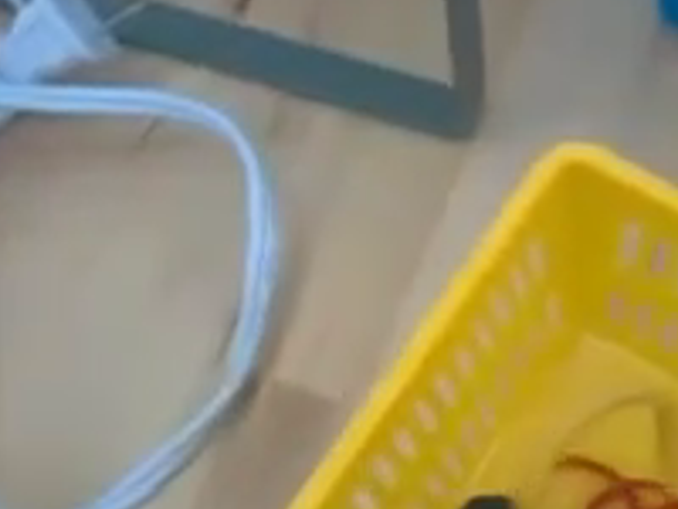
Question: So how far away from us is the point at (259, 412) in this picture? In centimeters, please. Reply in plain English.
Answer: Relative to the camera, the point at (259, 412) sits at a depth of 27.3 cm.

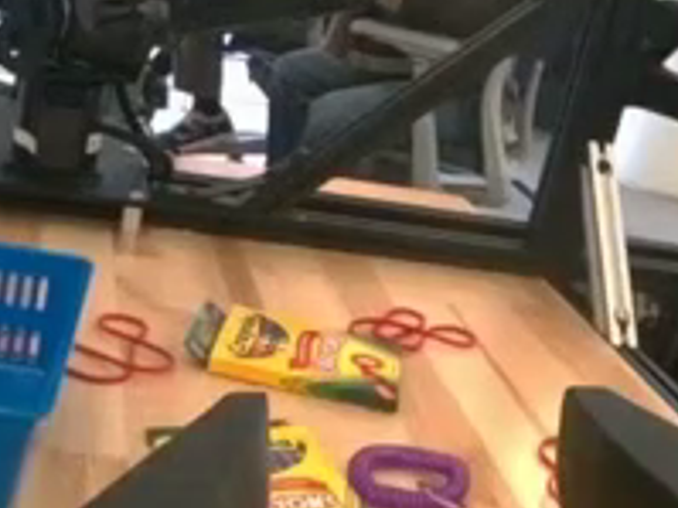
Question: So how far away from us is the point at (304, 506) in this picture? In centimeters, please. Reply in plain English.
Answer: Relative to the camera, the point at (304, 506) sits at a depth of 44.3 cm.

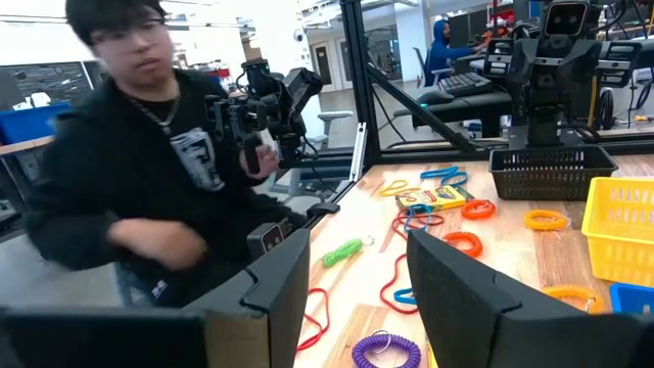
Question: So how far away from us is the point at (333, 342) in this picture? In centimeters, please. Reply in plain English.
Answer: Relative to the camera, the point at (333, 342) sits at a depth of 32.0 cm.

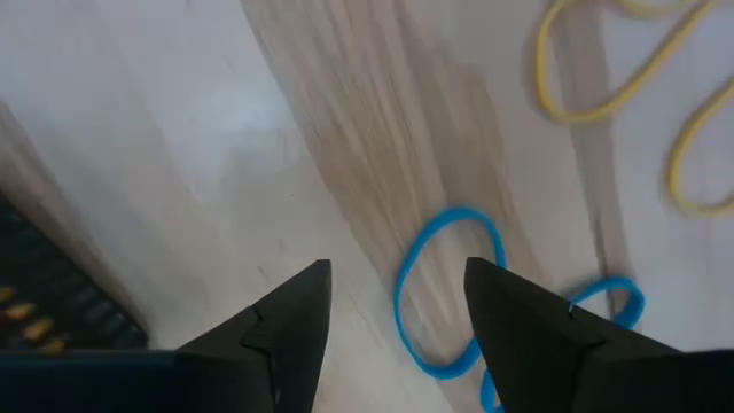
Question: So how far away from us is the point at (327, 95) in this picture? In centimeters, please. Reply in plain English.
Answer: Relative to the camera, the point at (327, 95) sits at a depth of 12.5 cm.

